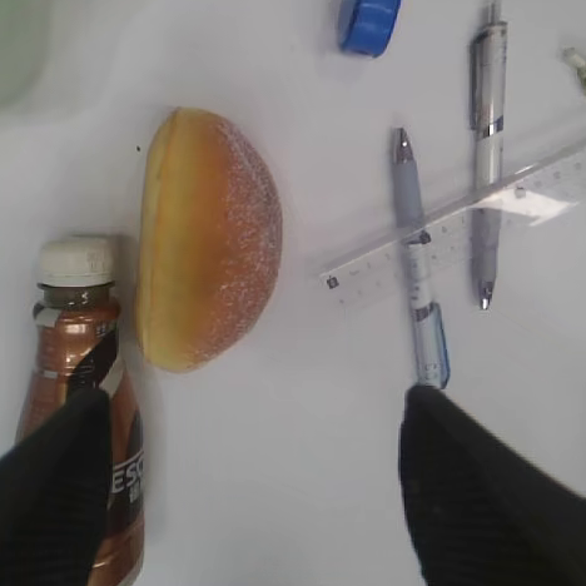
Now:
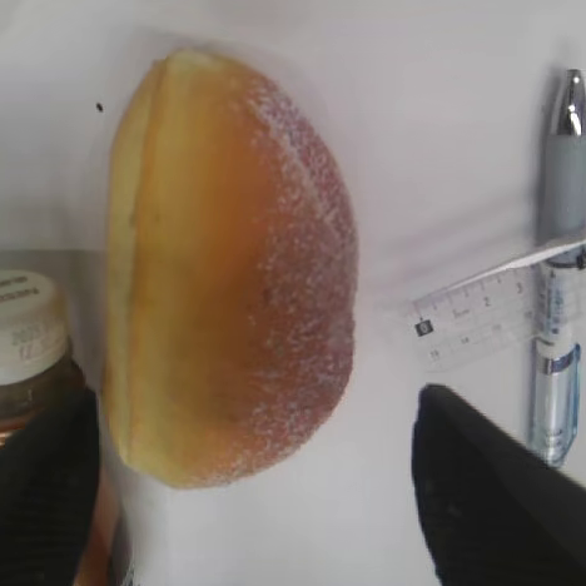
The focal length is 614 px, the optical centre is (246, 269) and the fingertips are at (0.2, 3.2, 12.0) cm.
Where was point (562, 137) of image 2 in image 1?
[400, 163]
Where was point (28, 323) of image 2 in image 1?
[96, 249]
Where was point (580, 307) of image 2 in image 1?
[429, 270]
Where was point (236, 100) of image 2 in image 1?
[212, 125]
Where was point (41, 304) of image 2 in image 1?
[102, 243]
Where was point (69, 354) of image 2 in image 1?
[112, 285]
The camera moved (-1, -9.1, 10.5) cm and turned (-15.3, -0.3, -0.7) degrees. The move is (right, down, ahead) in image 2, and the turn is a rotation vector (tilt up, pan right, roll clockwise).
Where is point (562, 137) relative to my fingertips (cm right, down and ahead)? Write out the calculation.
Same point in image 1: (400, 163)
Lens distortion: small
Corrected for the turn = (400, 163) rotated by (15.3, 0.3, 0.7) degrees = (420, -17)
Disparity in y = -17 − 137 = -154 px
Pixels from centre = -17 − 269 = -286 px
Depth = (focal length × move down − pixels from centre × move ahead) / disparity = (614 × (-9.1) − (-286) × 10.5) / (-154) = (-5587.4 − (-3003)) / (-154) = -2584.4 / (-154) = 16.8 cm
Right of the camera = (x − centre x) × depth / focal length = (562 − 246) × 16.8 / 614 = 8.6 cm
Down from the camera = (y − centre y) × depth / focal length = (137 − 269) × 16.8 / 614 = -3.6 cm
From the fingertips = (right, down, depth) − fingertips = (8.6, -3.6, 16.8) − (0.2, 3.2, 12.0) = (8.4, -6.8, 4.8) cm
Between the fingers? no
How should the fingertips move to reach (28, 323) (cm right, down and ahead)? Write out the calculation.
Same point in image 1: (96, 249)
Lens distortion: small
Corrected for the turn = (96, 249) rotated by (15.3, 0.3, 0.7) degrees = (94, 78)
Disparity in y = 78 − 323 = -245 px
Pixels from centre = 78 − 269 = -191 px
Depth = (focal length × move down − pixels from centre × move ahead) / disparity = (614 × (-9.1) − (-191) × 10.5) / (-245) = (-5587.4 − (-2005.5)) / (-245) = -3581.9 / (-245) = 14.6 cm
Right of the camera = (x − centre x) × depth / focal length = (28 − 246) × 14.6 / 614 = -5.2 cm
Down from the camera = (y − centre y) × depth / focal length = (323 − 269) × 14.6 / 614 = 1.3 cm
From the fingertips = (right, down, depth) − fingertips = (-5.2, 1.3, 14.6) − (0.2, 3.2, 12.0) = (-5.4, -1.9, 2.6) cm
Between the fingers? no
